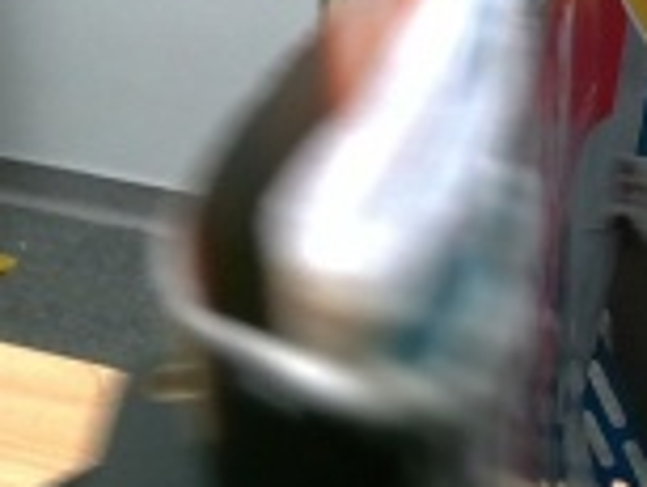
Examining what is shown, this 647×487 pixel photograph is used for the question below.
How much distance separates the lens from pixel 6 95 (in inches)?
67.91

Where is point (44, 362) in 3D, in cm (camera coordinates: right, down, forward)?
(-13.5, 5.7, 47.2)

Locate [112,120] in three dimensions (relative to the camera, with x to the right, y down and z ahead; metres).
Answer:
(-0.374, -0.223, 1.680)

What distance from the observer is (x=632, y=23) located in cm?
20.8

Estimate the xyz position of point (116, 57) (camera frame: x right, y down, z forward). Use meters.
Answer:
(-0.352, -0.323, 1.604)

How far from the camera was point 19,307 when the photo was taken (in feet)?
5.10

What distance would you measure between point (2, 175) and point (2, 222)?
101 mm

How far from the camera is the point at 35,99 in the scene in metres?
1.71

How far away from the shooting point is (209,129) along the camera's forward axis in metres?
1.62

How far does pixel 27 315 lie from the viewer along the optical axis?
1530mm

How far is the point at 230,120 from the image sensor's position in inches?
62.85

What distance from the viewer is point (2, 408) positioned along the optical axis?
44.4cm

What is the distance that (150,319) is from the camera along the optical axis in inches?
59.56
